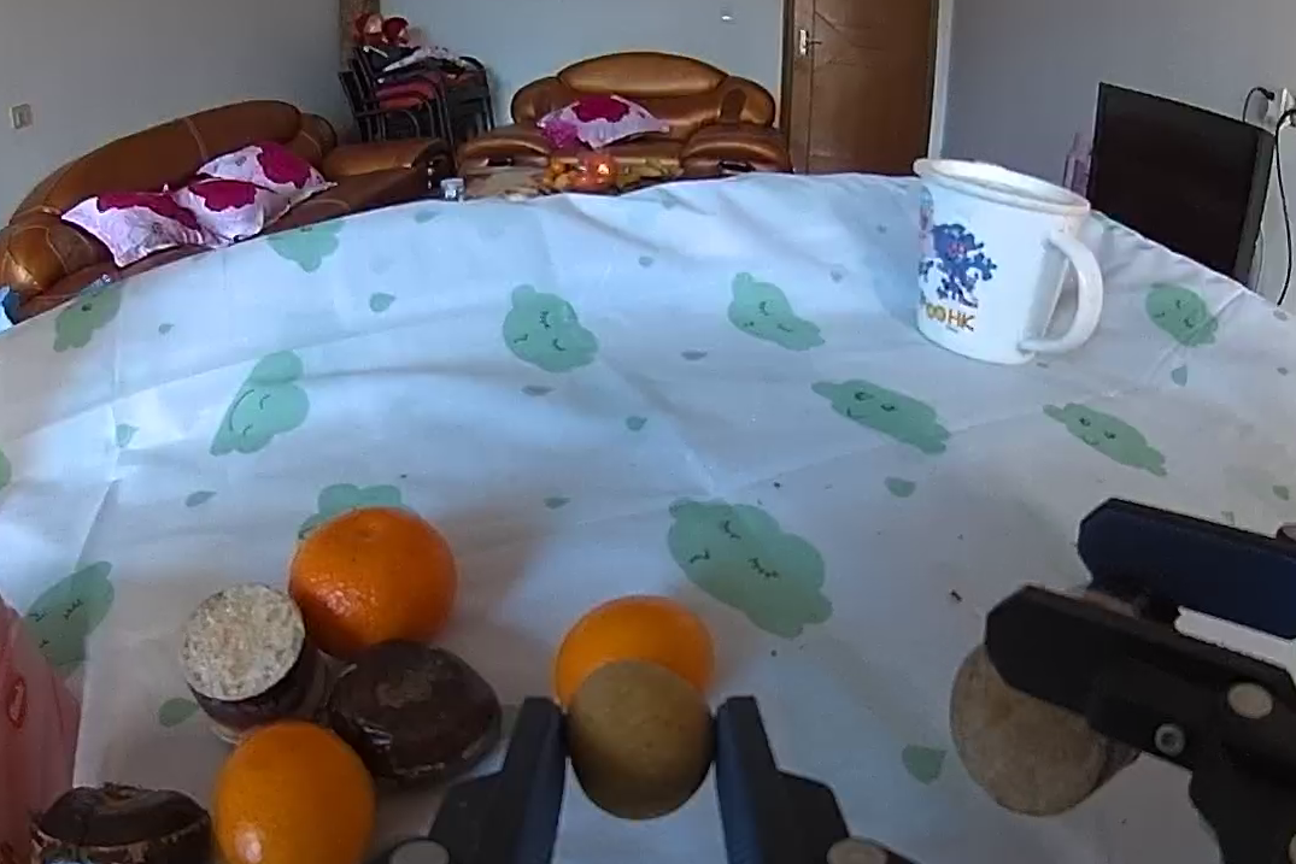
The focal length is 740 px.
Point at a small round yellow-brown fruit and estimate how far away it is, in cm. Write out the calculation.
Pixel: (635, 718)
Endpoints: (640, 660), (640, 818)
Span in the image = 818 - 660 = 158 px
Actual span ≈ 2.6 cm
Depth = focal length × actual span / span in the image = 740 × 2.6 / 158 = 12.2 cm
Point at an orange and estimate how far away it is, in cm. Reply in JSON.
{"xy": [294, 805], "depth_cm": 12.7}
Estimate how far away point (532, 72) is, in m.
3.60
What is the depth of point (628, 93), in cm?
322.5
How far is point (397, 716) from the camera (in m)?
0.15
